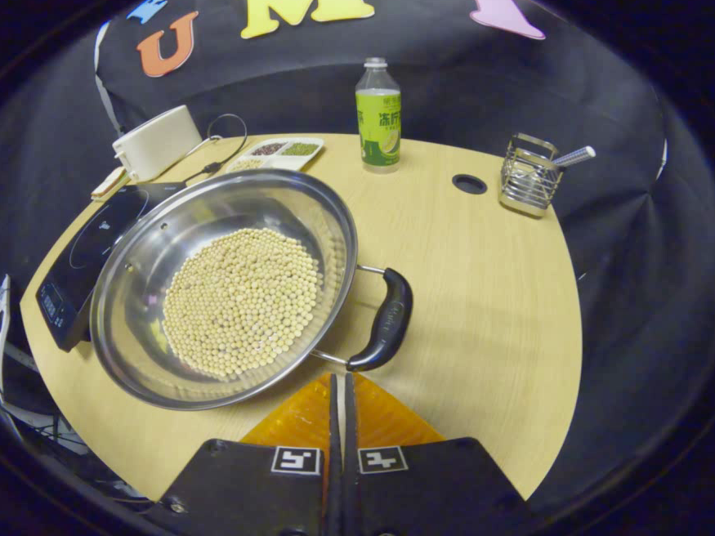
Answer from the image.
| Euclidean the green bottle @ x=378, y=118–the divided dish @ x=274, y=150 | 24.6cm |
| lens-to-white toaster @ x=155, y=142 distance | 41.6cm |
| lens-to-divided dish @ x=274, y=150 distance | 45.3cm |
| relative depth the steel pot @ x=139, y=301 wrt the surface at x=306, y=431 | 13.1cm |
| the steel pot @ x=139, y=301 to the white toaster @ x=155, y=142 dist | 50.0cm |
